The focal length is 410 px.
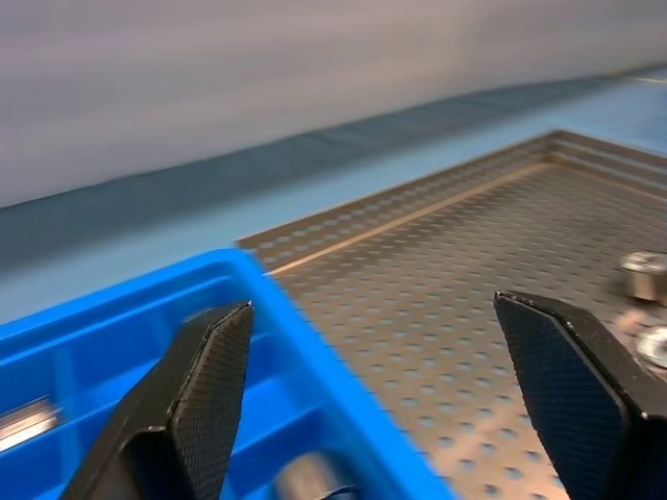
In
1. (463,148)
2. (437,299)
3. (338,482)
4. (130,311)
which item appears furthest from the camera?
(463,148)

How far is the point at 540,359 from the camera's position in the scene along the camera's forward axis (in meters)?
0.084

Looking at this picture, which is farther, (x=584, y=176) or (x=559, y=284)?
(x=584, y=176)

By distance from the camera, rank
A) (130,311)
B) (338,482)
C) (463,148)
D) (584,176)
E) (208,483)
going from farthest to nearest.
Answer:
(463,148), (584,176), (130,311), (338,482), (208,483)

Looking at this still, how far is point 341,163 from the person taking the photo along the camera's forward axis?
1.630 ft

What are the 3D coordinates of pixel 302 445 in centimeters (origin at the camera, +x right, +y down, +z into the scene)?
(-1.5, 9.0, 19.0)

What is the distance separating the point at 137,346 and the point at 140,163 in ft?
1.090

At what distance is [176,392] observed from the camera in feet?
0.214

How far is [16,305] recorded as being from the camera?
1.028 feet

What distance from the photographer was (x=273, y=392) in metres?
0.236

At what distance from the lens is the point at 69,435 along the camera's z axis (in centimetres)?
18.4

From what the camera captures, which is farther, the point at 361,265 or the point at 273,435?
the point at 361,265

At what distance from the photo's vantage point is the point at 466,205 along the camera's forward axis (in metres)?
0.409

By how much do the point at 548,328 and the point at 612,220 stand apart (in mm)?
372

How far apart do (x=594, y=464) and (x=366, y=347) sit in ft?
0.681

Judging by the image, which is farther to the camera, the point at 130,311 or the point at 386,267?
the point at 386,267

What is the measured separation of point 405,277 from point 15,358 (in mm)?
253

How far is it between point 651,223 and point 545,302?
0.377m

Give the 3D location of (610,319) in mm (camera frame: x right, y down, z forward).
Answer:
(190, 46, 280)

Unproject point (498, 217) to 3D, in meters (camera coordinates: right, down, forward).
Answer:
(0.157, -0.034, 0.390)

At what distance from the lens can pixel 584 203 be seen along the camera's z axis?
0.405m

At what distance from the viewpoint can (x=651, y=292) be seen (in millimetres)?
291

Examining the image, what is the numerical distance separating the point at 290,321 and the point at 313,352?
0.026 meters
